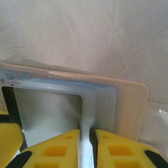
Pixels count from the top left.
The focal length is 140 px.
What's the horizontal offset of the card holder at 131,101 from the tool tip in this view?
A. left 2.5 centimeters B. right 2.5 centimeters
B
